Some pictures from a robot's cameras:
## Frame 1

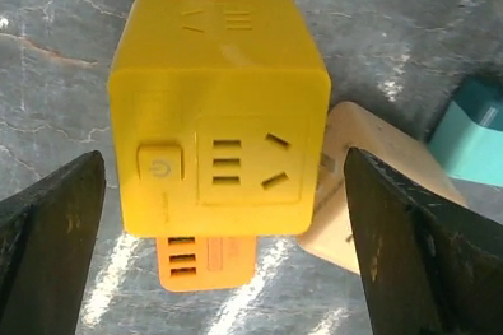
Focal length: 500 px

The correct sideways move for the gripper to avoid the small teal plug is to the left.
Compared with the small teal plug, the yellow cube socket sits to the left in the photo.
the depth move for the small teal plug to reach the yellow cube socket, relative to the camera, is closer
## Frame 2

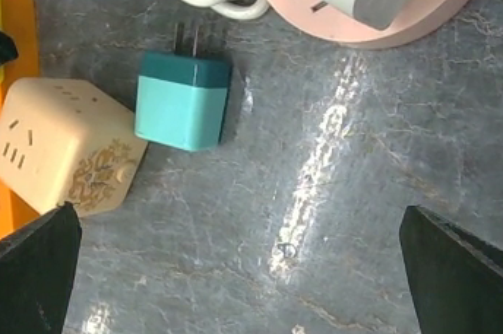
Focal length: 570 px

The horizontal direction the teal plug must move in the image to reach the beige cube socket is left.
